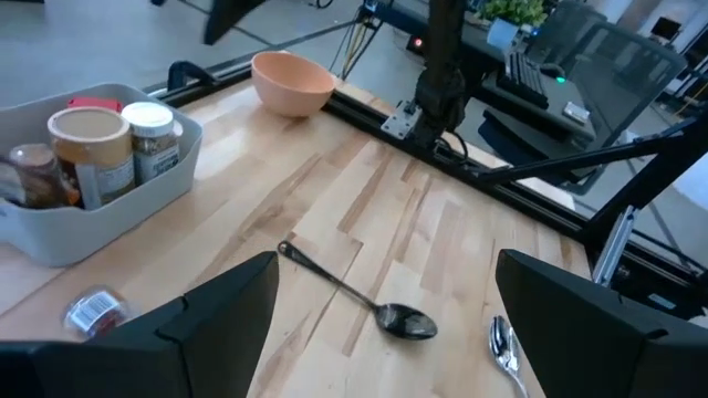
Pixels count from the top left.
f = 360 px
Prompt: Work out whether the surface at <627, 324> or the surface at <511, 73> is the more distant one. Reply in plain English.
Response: For the surface at <627, 324> versus the surface at <511, 73>, the deeper object is the surface at <511, 73>.

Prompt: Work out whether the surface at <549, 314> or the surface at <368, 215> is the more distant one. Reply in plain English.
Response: For the surface at <549, 314> versus the surface at <368, 215>, the deeper object is the surface at <368, 215>.

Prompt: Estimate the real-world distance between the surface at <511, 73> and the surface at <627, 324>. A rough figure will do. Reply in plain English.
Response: Going straight from the surface at <511, 73> to the surface at <627, 324> covers 116 centimetres.

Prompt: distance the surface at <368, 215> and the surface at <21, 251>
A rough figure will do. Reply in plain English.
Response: The real-world distance between the surface at <368, 215> and the surface at <21, 251> is approximately 38 centimetres.

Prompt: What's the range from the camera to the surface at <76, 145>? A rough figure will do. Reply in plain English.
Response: The surface at <76, 145> sits 30 centimetres from the camera.

